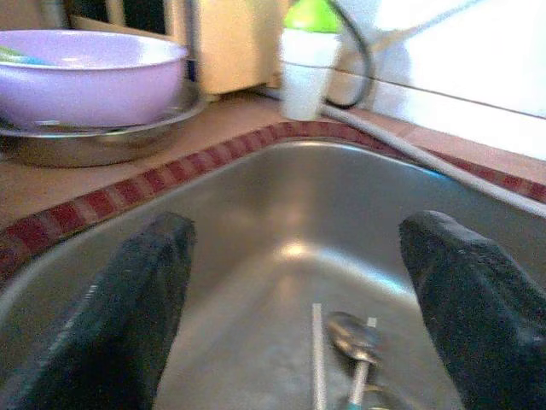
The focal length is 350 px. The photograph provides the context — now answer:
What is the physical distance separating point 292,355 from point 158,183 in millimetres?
184

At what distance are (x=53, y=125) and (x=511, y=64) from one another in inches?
14.69

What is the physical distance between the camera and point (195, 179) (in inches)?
9.97

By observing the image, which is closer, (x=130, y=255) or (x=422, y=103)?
(x=130, y=255)

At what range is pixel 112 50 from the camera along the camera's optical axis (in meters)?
0.294

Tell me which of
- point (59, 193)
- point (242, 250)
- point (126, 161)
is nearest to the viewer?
point (59, 193)

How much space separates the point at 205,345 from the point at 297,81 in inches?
9.75

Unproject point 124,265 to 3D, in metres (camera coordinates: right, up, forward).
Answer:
(-0.029, -0.013, 0.067)

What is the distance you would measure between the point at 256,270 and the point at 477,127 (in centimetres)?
26.5

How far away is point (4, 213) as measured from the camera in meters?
0.177

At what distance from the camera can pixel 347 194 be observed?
344mm

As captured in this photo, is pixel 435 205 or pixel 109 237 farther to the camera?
pixel 435 205

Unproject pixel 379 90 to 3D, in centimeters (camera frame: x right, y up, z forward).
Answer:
(11.8, 12.2, 38.2)

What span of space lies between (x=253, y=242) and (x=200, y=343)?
105 mm

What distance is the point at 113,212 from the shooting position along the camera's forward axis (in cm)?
20.2

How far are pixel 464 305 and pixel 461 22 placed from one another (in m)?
0.340

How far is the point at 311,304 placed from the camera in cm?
34.0

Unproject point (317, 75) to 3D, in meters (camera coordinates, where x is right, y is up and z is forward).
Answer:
(0.041, 0.114, 0.315)

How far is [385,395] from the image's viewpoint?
273 millimetres

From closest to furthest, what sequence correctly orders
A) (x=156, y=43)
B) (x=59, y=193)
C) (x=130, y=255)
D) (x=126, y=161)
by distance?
1. (x=130, y=255)
2. (x=59, y=193)
3. (x=126, y=161)
4. (x=156, y=43)

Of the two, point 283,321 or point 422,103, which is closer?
point 283,321

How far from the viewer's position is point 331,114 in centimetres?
35.4

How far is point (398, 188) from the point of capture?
1.036ft
